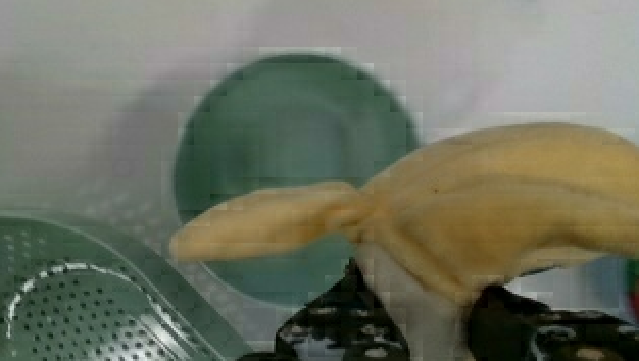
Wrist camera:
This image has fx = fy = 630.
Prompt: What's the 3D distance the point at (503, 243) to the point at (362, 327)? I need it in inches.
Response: ~2 inches

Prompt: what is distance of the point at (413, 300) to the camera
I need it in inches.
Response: ~6 inches

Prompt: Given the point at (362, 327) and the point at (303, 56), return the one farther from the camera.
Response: the point at (303, 56)

